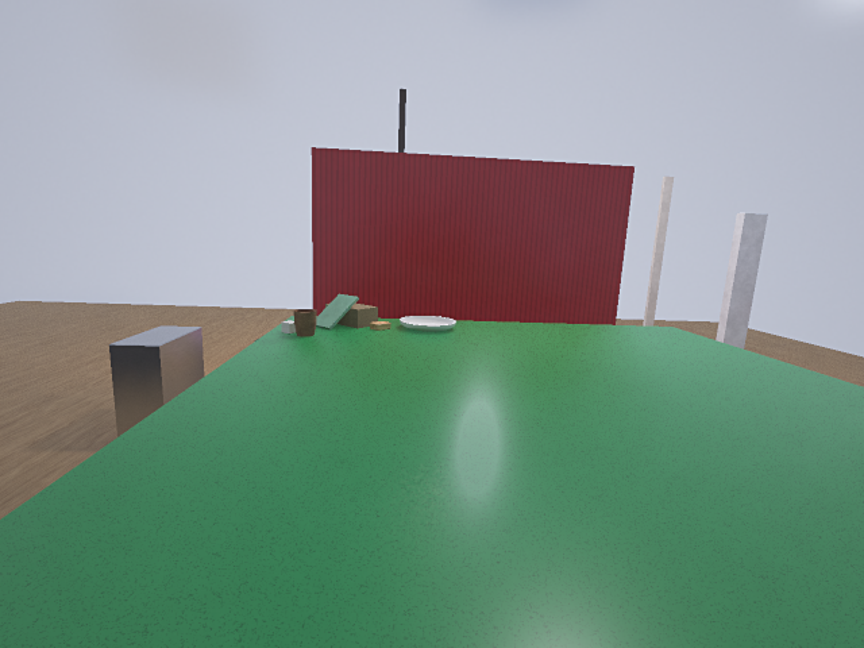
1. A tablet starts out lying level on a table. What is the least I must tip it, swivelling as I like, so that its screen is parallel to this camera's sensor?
79°
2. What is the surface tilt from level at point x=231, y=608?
0°
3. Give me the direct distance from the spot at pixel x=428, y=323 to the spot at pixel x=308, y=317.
13.2in
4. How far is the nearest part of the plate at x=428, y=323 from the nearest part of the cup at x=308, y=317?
8.4in
